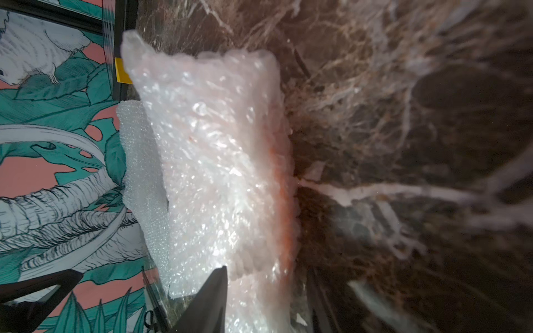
In the end effector's frame, what's the up/down move from the current aim to the small yellow block seen at 121,79 in inches? Say it as you would aloud.
=> Up: three inches.
how far ahead of the gripper tips is the small yellow block seen at 121,79 along its axis
I need it in inches. Say it as you would aloud.
=> Thirteen inches.
Left or right: where is the small yellow block seen at 121,79 relative to the jaws?
=> Left.
